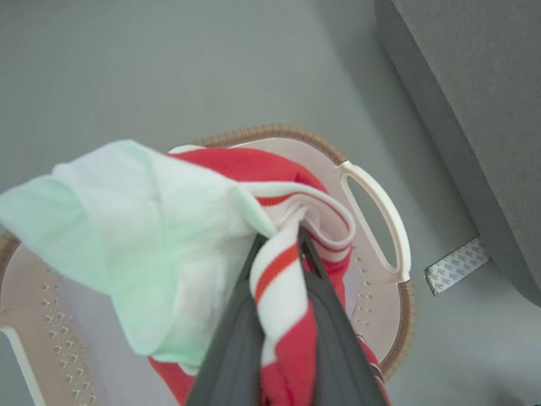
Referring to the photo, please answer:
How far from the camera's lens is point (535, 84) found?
25.4cm

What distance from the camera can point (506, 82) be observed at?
0.28 m

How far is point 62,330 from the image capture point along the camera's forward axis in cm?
23.5

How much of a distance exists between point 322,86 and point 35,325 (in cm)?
46.1

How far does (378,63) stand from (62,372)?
0.59 meters

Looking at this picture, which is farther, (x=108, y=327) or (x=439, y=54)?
(x=439, y=54)

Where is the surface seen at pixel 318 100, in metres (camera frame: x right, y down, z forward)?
(0.077, -0.164, 0.444)

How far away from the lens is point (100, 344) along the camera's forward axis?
262 millimetres

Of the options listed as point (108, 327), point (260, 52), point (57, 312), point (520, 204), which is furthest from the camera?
point (260, 52)

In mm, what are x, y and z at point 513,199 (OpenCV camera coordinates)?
(284, -5, 308)

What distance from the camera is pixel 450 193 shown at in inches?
17.63

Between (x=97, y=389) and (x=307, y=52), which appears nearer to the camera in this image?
(x=97, y=389)

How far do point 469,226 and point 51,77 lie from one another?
669 millimetres

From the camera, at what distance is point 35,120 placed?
36.2cm

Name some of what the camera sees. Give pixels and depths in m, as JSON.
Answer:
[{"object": "white perforated basket", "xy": [386, 308], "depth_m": 0.244}, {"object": "white patterned strip", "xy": [456, 265], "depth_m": 0.421}, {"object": "large grey seat", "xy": [535, 113], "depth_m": 0.261}]

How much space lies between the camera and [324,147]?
253mm

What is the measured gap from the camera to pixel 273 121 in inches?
16.60

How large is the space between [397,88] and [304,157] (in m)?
0.32
